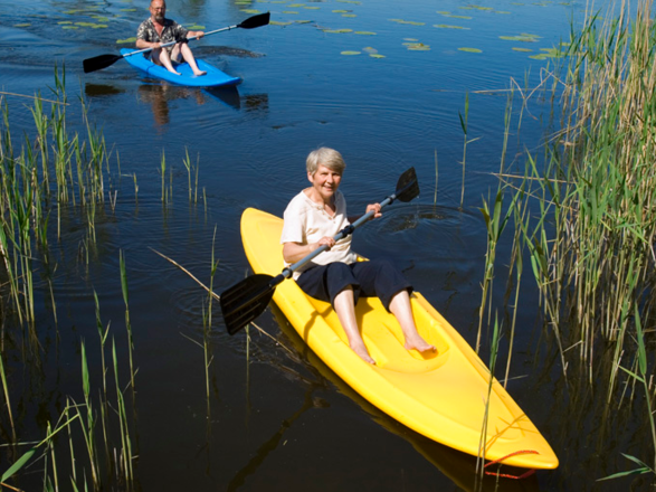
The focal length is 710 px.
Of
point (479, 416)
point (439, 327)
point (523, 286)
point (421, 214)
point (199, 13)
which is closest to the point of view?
point (479, 416)

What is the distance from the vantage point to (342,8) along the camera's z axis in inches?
547

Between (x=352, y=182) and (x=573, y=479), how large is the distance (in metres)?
3.76

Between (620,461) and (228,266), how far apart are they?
8.67 ft

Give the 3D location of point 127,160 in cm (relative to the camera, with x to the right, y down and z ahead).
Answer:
(-182, -78, 640)

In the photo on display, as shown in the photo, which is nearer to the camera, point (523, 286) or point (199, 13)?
point (523, 286)

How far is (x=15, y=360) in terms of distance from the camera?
11.7ft

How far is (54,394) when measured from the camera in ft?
11.0

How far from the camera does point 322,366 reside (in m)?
3.72

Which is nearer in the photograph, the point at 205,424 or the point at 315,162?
the point at 205,424

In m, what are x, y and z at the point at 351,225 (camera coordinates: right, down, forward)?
(0.13, -0.12, 3.97)

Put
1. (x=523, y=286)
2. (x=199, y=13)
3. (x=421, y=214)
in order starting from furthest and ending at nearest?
1. (x=199, y=13)
2. (x=421, y=214)
3. (x=523, y=286)

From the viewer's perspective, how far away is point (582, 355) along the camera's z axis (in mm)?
3739

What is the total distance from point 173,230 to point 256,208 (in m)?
0.79

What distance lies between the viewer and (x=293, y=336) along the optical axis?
402cm

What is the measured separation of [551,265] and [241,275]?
6.62ft

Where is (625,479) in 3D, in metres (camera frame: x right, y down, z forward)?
(1.26, 0.99, 3.02)

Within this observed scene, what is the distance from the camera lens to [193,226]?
5263 millimetres

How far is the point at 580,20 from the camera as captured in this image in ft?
39.2

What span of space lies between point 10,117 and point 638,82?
5890 mm

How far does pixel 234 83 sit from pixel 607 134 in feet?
19.0

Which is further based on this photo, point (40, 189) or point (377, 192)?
point (377, 192)

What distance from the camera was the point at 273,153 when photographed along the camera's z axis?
22.7 feet
